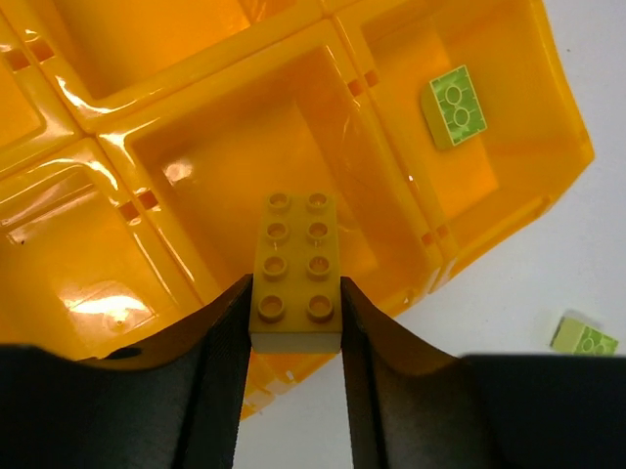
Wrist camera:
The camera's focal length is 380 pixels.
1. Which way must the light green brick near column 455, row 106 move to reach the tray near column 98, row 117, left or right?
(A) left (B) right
A
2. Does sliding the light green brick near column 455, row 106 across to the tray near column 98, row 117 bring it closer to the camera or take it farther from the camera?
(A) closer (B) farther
A
